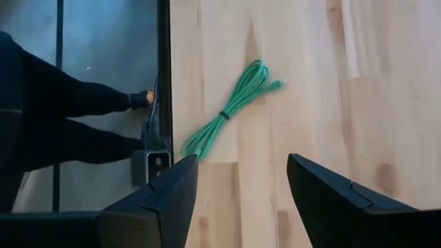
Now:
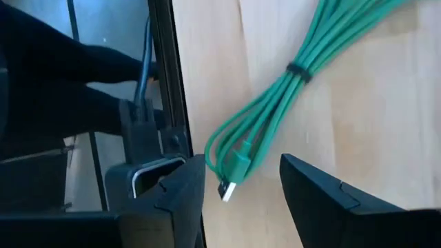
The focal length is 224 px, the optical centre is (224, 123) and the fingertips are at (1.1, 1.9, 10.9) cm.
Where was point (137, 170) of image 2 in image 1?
[148, 152]
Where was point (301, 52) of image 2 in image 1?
[226, 106]
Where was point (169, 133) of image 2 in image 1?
[162, 139]
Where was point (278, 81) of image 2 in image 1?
[215, 118]
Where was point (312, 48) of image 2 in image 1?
[230, 105]
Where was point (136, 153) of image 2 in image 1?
[147, 143]
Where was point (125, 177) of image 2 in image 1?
[143, 154]
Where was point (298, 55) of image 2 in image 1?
[224, 107]
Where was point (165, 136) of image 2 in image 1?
[160, 139]
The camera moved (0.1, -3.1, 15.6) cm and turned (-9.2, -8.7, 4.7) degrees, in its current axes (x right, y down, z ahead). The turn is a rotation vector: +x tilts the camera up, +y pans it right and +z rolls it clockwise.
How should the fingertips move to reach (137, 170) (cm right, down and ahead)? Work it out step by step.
Same point in image 1: (148, 152)
Lens distortion: small
With the camera's turn undone = (148, 152) rotated by (9.2, 8.7, -4.7) degrees = (186, 120)
Shift in y = 120 - 170 = -50 px
Pixels from centre = 120 - 123 = -3 px
Depth = (focal length * move down - pixels from centre * move ahead) / shift = (224 * (-3.1) - (-3) * 15.6) / (-50) = (-694.4 - (-46.8)) / (-50) = -647.6 / (-50) = 13.0 cm
Right of the camera = (x - centre x) * depth / focal length = (137 - 224) * 13.0 / 224 = -5.0 cm
Down from the camera = (y - centre y) * depth / focal length = (170 - 123) * 13.0 / 224 = 2.7 cm
Offset = (right, down, depth) - fingertips = (-5.0, 2.7, 13.0) - (1.1, 1.9, 10.9) = (-6.1, 0.8, 2.1) cm
Between the fingers? no
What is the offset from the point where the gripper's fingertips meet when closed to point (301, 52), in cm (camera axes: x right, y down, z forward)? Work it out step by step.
Same point in image 1: (226, 106)
Lens distortion: small
With the camera's turn undone = (226, 106) rotated by (9.2, 8.7, -4.7) degrees = (258, 67)
Shift in x = 258 - 301 = -43 px
Pixels from centre = 258 - 224 = 34 px
Depth = (focal length * move right - pixels from centre * move ahead) / shift = (224 * 0.1 - 34 * 15.6) / (-43) = (22.4 - 530.4) / (-43) = -508 / (-43) = 11.8 cm
Right of the camera = (x - centre x) * depth / focal length = (301 - 224) * 11.8 / 224 = 4.1 cm
Down from the camera = (y - centre y) * depth / focal length = (52 - 123) * 11.8 / 224 = -3.7 cm
Offset = (right, down, depth) - fingertips = (4.1, -3.7, 11.8) - (1.1, 1.9, 10.9) = (3.0, -5.6, 0.9) cm
Between the fingers? no
